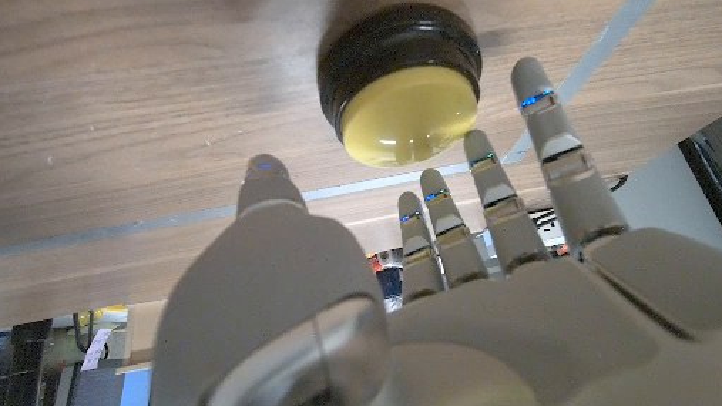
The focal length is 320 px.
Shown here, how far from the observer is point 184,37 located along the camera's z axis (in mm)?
135

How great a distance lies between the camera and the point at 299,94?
0.571ft

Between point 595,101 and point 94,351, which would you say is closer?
point 595,101

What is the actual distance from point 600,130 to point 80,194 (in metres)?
0.410

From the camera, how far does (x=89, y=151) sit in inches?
7.48

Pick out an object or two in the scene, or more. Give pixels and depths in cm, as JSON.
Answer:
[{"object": "button", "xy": [402, 89], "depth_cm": 13.5}]

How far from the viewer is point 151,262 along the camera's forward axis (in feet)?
1.245

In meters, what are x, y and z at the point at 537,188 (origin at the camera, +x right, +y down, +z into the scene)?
(0.225, -0.017, 0.384)

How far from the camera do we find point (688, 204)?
1274mm

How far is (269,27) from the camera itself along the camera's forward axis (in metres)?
0.136

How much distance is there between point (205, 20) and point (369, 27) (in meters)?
0.065

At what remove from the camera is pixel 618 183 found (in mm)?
414

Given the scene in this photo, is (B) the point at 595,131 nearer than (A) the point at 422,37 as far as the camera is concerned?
No

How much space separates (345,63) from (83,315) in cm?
77.0

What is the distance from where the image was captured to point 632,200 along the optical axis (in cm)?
128.4

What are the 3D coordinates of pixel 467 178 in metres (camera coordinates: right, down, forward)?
(0.110, -0.023, 0.315)

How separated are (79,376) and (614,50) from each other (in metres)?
0.984

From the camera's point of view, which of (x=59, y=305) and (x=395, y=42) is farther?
(x=59, y=305)
